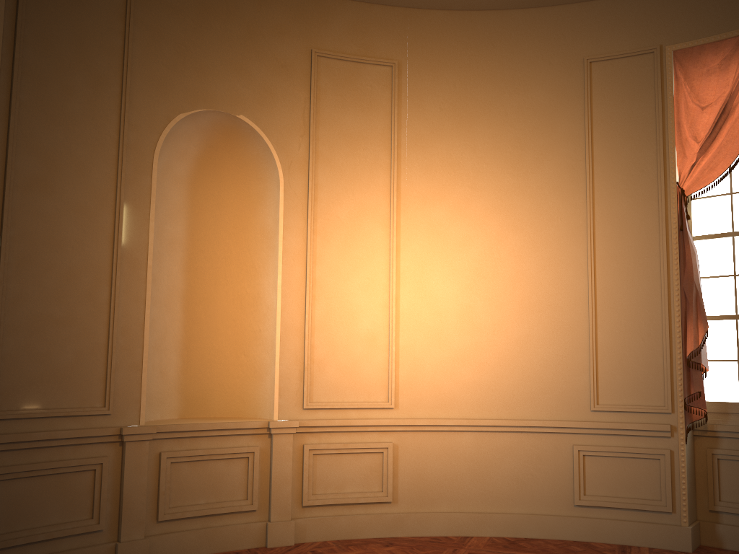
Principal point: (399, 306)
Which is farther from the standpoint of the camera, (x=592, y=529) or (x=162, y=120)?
(x=592, y=529)

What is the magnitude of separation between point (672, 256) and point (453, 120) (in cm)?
203

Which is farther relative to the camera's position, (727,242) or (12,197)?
(727,242)

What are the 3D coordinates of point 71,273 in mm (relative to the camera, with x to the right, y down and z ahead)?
(-2018, -202, 3947)

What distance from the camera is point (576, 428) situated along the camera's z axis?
488 cm

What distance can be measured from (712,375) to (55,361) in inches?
178

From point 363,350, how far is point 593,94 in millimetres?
2740

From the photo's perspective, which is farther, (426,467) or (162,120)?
(426,467)

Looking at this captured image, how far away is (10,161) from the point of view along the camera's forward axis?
3678mm

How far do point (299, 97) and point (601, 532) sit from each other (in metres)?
4.03

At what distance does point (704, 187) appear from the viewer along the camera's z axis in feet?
15.5

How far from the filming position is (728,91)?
185 inches

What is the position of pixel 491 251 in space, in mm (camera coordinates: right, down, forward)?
(745, -443, 5142)

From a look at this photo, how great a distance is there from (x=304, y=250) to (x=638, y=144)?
271 centimetres

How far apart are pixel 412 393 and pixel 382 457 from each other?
0.54 metres

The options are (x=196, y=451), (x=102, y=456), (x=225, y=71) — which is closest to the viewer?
(x=102, y=456)

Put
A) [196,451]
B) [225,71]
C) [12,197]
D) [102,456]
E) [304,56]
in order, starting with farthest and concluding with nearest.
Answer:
[304,56] > [225,71] > [196,451] > [102,456] > [12,197]

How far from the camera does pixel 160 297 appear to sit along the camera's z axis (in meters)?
4.68

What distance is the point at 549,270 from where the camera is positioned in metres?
5.07

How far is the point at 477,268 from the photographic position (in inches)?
202

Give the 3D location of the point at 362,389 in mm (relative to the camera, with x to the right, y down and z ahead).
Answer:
(-281, 644, 4946)

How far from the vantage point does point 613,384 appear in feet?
15.9

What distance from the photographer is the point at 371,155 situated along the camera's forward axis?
5139 mm
